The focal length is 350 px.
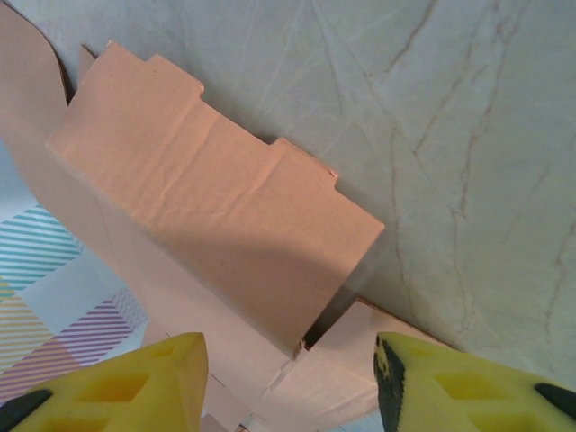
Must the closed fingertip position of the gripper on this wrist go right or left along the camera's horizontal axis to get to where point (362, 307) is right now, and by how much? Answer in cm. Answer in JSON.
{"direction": "right", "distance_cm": 2.0}

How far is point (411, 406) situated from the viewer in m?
0.067

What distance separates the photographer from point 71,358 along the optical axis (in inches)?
19.97

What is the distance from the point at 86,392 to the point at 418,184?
77 millimetres

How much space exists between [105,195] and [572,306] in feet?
0.376

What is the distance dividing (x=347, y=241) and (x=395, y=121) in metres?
0.030

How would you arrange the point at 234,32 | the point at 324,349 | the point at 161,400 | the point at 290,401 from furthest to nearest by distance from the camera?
the point at 290,401 → the point at 324,349 → the point at 234,32 → the point at 161,400

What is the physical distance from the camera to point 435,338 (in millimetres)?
95

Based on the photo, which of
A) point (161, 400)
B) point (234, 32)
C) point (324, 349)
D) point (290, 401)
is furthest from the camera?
point (290, 401)

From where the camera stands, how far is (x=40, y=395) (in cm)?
6.2

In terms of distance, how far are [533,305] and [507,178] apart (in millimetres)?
30

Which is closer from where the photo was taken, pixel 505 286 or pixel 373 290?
pixel 505 286

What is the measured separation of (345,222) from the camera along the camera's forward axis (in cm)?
8.6

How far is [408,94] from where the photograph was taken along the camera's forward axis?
65 millimetres

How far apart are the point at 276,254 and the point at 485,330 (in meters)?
0.054

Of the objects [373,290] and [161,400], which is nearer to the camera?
[161,400]

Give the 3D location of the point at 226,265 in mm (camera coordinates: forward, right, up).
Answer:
(93, -15, -13)

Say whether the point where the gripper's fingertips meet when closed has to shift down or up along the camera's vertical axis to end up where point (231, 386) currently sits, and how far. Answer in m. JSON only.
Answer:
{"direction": "down", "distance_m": 0.080}

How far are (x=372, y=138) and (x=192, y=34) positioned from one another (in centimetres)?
5.7

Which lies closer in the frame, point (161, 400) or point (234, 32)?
point (161, 400)

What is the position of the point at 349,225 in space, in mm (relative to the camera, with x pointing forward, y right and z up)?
(86, 16, -2)

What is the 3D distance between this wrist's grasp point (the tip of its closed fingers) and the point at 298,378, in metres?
0.075

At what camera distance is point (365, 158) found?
0.261 ft

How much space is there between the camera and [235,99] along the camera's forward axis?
9.7 cm

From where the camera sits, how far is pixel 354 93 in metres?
0.072

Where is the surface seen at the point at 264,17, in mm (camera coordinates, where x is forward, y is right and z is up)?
(76, -4, 43)

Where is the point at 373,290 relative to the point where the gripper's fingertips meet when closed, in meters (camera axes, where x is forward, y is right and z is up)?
(0.010, 0.025, 0.014)
